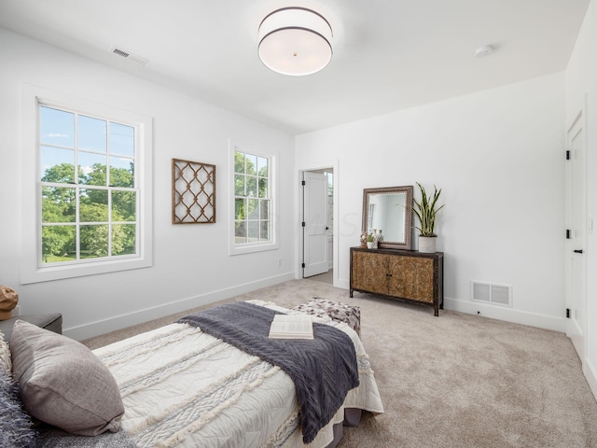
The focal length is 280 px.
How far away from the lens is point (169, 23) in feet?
7.24

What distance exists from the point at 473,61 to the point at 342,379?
3.08m

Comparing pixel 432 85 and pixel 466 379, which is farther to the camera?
pixel 432 85

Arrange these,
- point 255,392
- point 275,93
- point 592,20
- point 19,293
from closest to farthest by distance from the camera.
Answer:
point 255,392
point 592,20
point 19,293
point 275,93

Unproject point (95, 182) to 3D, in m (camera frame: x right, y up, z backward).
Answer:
(-2.08, 0.43, -2.88)

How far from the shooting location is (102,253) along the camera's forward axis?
9.66ft

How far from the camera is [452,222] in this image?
3.61m

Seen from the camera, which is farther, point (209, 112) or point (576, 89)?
point (209, 112)

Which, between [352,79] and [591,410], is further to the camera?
[352,79]

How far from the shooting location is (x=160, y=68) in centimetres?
288

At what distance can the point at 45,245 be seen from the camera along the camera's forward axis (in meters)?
2.58

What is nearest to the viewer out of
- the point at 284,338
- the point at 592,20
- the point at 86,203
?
the point at 284,338

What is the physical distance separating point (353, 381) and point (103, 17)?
10.1 feet

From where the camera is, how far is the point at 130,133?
312 centimetres

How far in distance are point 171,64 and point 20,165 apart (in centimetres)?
160

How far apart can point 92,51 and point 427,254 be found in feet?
13.4

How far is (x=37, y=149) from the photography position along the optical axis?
247 cm

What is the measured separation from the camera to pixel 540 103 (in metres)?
3.04

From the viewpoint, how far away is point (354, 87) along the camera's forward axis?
326 cm

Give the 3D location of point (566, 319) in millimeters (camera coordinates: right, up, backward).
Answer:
(2748, -980, -2877)

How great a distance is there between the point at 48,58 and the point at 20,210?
4.48 feet

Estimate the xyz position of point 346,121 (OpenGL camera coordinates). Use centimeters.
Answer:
(77, 163, -449)

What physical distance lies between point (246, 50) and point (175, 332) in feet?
7.89
